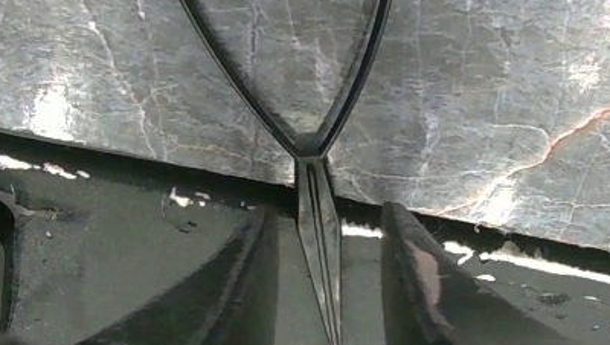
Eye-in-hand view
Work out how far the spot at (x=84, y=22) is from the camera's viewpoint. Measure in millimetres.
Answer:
The spot at (x=84, y=22) lies at roughly 119 millimetres from the camera.
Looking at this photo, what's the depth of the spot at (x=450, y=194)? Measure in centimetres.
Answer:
The depth of the spot at (x=450, y=194) is 15.0 centimetres.
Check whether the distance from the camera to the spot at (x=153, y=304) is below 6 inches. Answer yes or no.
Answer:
Yes.
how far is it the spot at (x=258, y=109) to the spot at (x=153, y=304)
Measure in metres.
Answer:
The actual distance between the spot at (x=258, y=109) and the spot at (x=153, y=304) is close to 0.050 metres.
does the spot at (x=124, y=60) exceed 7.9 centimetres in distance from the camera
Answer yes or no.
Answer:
Yes.
